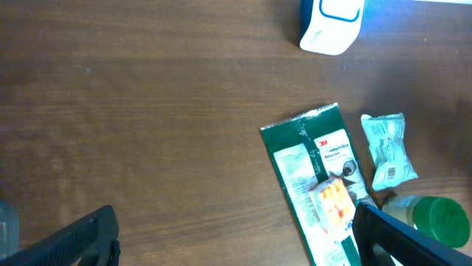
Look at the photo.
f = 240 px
- Splitting the image down the middle, would the left piece hold less or more of the white packet at (x=384, y=128) than the right piece?
- less
- Is the gripper's horizontal pixel coordinate smaller or larger than the ribbed green lid's, when x is measured from the left edge of the camera image?
- smaller
- Gripper's trailing side when heading for the ribbed green lid, camera view: right or left?
- left
